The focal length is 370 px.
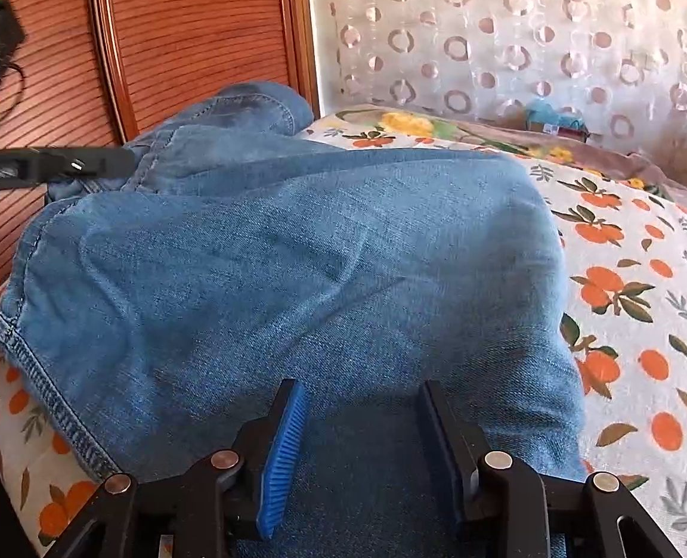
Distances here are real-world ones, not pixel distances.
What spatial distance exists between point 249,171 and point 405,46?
1931mm

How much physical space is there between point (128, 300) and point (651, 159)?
81.38 inches

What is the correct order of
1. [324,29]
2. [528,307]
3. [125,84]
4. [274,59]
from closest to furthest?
[528,307] < [125,84] < [274,59] < [324,29]

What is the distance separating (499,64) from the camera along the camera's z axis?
59.94 inches

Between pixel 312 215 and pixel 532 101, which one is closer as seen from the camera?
pixel 312 215

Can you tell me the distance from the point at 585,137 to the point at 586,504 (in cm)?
184.6

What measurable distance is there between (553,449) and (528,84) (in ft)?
6.454

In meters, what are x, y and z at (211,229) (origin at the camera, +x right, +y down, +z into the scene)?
(-0.062, -0.023, 0.165)

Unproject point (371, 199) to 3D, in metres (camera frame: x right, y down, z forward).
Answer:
(0.013, -0.038, 0.175)

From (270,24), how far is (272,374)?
1243mm

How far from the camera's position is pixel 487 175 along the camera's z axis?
0.194 metres

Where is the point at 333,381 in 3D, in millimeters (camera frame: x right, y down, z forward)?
(-3, 34, 120)

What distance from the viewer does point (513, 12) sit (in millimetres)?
1310

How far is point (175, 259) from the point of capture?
0.521 ft

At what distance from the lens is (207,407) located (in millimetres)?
118

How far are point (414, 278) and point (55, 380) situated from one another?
0.160 metres

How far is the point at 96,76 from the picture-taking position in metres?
0.601

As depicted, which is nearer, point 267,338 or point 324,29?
point 267,338

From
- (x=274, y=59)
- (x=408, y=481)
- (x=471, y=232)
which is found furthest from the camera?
(x=274, y=59)

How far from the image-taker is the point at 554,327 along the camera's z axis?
11.1 cm

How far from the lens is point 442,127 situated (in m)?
1.179

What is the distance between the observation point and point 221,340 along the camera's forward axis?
13.6 cm

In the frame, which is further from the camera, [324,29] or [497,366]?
[324,29]
